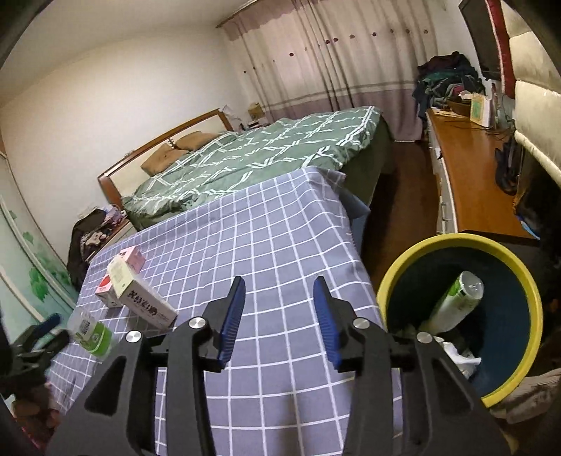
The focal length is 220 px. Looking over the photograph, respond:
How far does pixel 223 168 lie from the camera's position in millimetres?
1330

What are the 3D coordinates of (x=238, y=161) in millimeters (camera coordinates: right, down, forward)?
(-264, -450, 1361)

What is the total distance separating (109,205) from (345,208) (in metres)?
2.312

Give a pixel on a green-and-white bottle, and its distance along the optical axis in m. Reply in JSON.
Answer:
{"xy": [456, 302], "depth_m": 0.215}

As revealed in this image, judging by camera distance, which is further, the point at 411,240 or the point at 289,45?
the point at 289,45

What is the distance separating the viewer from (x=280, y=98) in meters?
2.775

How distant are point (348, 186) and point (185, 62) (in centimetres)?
293.5

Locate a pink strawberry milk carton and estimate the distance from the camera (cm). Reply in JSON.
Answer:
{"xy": [135, 258], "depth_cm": 34.2}

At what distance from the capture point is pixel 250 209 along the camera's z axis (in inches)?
13.74

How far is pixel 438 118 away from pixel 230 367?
1667 millimetres

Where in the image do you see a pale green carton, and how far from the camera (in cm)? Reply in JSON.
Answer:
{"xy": [140, 298], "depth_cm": 18.9}

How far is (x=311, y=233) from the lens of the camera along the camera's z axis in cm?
26.2

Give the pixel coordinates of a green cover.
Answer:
[267, 154]

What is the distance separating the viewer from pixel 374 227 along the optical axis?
1389 millimetres

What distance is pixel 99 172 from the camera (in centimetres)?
164.1

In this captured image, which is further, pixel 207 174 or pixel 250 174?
pixel 207 174

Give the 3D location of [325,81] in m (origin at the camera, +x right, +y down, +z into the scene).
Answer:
(0.625, -1.951, 2.304)

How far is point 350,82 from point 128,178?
9.376 ft

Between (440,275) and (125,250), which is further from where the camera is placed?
(125,250)

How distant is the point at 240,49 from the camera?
2461 mm

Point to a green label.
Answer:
[91,332]

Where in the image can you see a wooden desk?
[466,175]

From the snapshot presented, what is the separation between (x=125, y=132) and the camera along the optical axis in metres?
1.800
